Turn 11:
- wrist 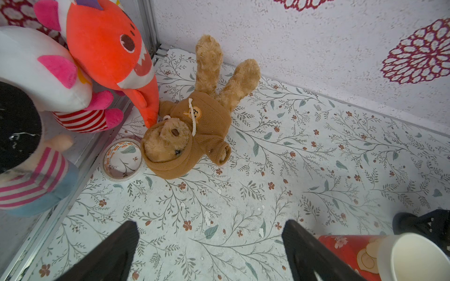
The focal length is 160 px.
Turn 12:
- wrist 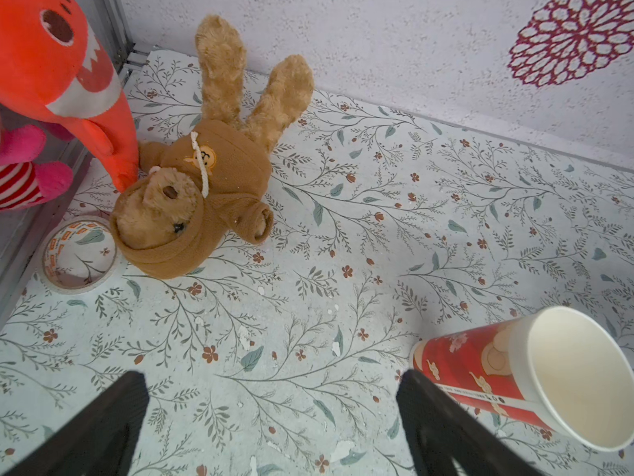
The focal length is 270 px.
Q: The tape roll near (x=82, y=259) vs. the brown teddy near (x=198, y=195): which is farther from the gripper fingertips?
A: the tape roll
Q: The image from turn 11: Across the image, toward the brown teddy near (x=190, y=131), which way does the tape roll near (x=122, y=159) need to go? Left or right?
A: right
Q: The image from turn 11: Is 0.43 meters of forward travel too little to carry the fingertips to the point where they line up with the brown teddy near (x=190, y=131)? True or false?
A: false
